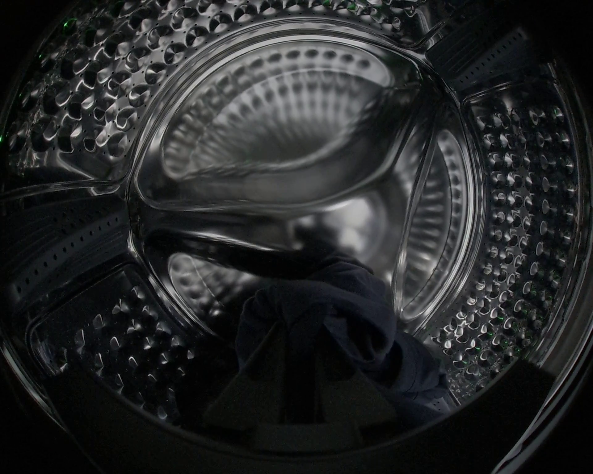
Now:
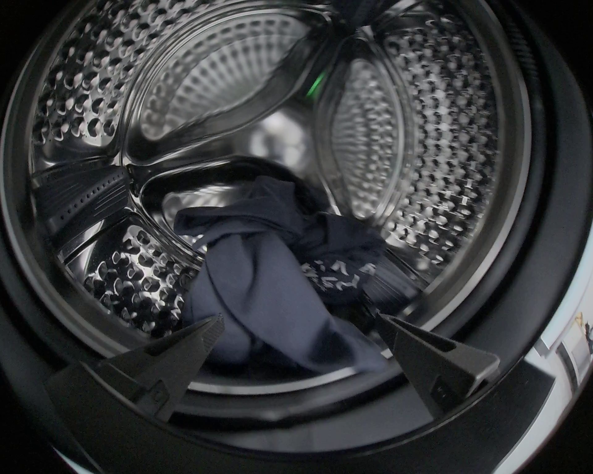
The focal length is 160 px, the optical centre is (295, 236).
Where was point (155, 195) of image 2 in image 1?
[163, 250]
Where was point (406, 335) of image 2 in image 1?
on the gripper
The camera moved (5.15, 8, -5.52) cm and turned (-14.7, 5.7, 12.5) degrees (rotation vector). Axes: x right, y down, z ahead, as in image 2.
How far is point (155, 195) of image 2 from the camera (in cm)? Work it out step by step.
Match in image 1: (163, 250)
Lens distortion: too large to triangulate
Depth by eye ~ 20.0 cm
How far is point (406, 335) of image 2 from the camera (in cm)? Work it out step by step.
Match in image 1: it moves with the camera, so can't triangulate
Depth by eye ~ 5.8 cm
